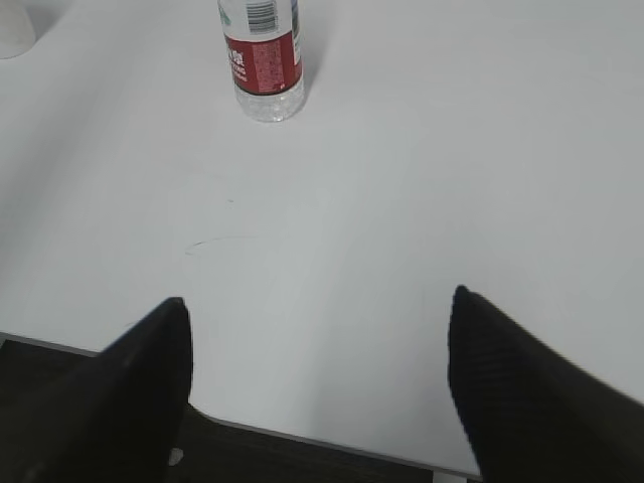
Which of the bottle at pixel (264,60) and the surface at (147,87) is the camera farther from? The surface at (147,87) sits farther back.
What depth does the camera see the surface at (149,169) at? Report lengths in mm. About 428 millimetres.
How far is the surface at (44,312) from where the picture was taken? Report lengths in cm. Approximately 35.6 centimetres.
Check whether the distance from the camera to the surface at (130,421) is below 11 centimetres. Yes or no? yes
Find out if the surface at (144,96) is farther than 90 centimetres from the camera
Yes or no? no
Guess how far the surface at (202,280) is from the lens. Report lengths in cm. It's 36.8 centimetres away.
